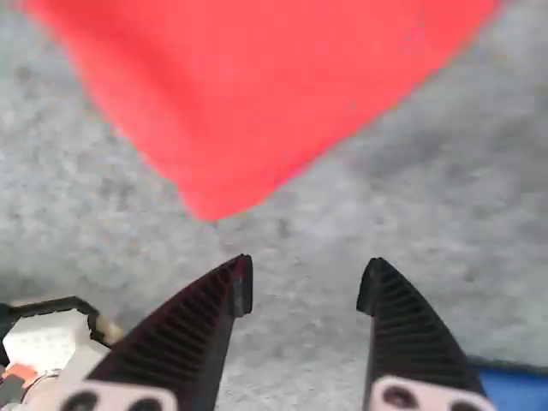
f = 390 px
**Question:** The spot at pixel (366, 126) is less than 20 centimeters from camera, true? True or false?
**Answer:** True

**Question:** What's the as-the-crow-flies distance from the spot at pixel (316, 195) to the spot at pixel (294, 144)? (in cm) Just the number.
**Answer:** 2.8

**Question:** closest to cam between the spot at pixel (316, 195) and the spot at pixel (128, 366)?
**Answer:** spot at pixel (128, 366)

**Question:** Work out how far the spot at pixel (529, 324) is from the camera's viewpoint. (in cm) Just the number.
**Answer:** 20.1

